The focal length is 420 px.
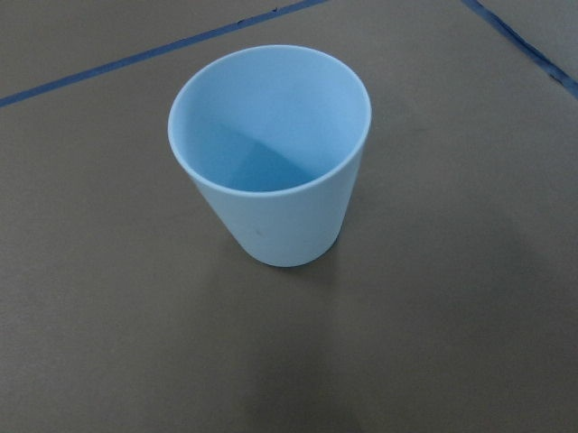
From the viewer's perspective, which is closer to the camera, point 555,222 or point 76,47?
point 555,222

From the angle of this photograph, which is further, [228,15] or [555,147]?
[228,15]

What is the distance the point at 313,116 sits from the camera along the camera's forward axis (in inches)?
7.43

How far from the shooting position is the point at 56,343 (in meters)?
0.206

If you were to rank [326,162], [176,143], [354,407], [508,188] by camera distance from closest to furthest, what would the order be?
[176,143]
[354,407]
[326,162]
[508,188]

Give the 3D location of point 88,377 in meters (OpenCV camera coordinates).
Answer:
(-0.094, 0.074, 0.196)

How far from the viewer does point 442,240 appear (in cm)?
21.6

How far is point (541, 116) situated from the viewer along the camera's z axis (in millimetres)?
254

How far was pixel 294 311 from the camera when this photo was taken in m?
0.204

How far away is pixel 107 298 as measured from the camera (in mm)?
216

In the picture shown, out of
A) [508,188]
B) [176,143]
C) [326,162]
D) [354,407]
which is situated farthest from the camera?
[508,188]

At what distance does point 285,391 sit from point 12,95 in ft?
0.947

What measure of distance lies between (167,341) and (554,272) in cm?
19.0

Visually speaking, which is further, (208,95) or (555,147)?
(555,147)

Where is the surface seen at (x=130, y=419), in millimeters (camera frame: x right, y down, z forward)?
(-70, 89, 185)

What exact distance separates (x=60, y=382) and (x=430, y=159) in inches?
8.83

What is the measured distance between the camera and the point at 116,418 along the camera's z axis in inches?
7.32

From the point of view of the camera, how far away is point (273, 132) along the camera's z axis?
19.7 cm

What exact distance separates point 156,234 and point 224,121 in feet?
0.283

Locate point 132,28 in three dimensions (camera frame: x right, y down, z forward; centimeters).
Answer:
(-12.6, -15.3, 33.6)

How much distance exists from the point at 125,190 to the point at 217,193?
12.9 cm

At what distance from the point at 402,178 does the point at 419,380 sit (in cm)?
10.9

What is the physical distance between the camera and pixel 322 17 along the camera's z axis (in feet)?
1.058
